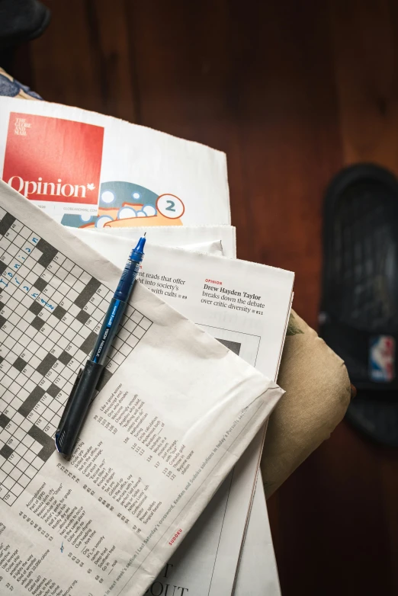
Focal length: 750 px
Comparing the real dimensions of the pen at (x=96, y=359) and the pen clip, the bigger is the pen.
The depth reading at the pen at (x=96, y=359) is 18 inches.
